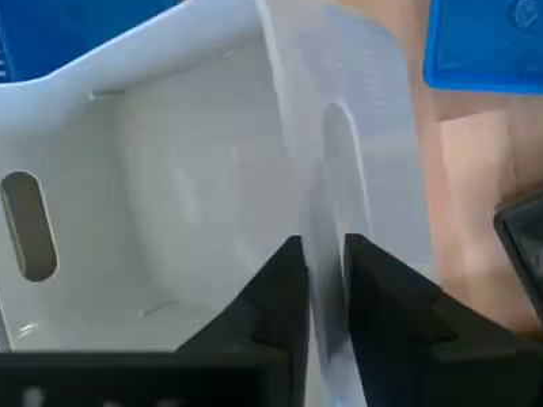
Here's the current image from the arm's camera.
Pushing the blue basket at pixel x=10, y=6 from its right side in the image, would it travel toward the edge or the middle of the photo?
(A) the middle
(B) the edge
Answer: (B) the edge
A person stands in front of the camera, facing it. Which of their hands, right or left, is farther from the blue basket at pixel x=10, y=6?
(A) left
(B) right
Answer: (A) left
